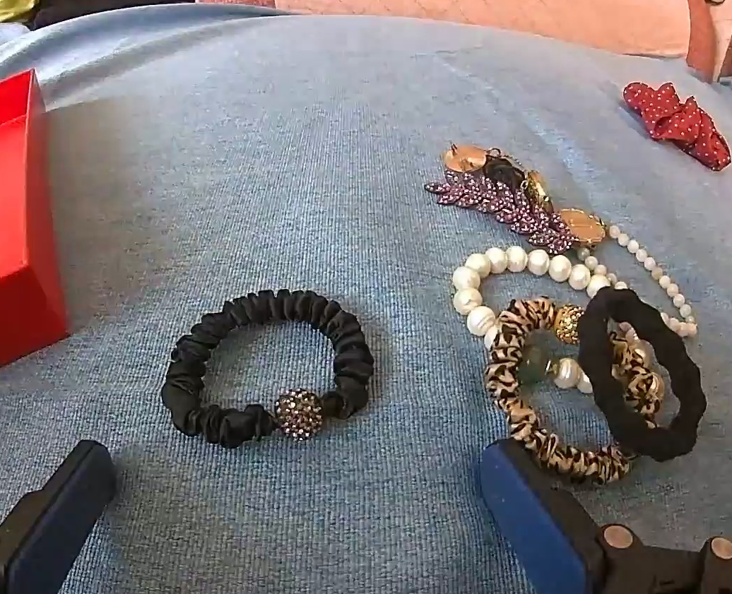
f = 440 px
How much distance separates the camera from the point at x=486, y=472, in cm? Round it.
10
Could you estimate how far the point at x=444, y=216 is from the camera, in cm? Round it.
17
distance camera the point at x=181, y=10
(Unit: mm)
373
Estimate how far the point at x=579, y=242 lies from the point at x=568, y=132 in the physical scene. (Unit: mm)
122
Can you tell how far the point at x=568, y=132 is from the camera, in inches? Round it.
10
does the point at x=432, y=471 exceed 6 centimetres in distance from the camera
yes
